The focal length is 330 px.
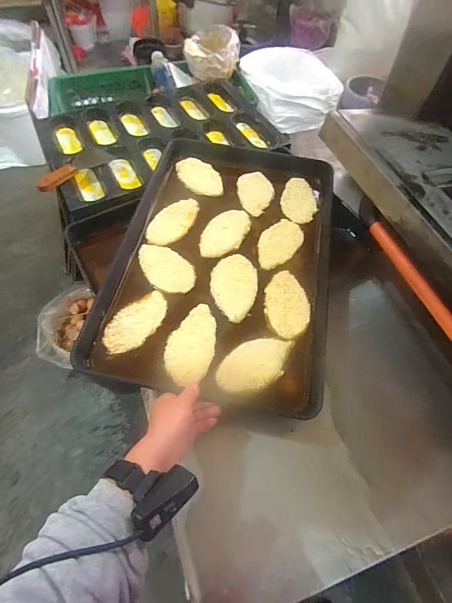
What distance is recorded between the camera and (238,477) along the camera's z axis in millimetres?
536

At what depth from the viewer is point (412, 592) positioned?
1.027 m

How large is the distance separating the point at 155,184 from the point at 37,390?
3.308 ft

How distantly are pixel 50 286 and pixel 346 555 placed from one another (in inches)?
59.67

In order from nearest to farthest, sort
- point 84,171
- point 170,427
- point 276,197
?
point 170,427
point 276,197
point 84,171

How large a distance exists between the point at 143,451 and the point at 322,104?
3.788 ft

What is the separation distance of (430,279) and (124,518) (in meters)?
0.548

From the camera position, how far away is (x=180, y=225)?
2.336 ft

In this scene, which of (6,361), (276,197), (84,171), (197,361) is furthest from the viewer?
(6,361)

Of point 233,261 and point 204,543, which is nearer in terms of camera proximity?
point 204,543

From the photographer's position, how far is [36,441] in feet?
3.933

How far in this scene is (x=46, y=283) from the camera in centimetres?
153.6

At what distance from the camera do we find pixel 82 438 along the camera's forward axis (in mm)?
1227

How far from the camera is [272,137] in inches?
36.62

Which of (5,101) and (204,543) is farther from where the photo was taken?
(5,101)

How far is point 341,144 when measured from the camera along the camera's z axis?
0.619 m

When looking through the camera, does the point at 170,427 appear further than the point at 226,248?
No

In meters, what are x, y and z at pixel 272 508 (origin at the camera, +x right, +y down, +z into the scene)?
(0.072, 0.322, 0.513)

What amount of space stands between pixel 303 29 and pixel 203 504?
273.3cm

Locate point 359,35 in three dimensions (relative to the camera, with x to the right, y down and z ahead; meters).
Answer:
(0.668, -1.330, 1.649)

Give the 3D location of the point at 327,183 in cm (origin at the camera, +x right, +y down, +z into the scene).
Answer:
(23.4, -27.2, 76.0)

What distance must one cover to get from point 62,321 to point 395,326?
41.97 inches

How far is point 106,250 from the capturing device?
2.537 ft
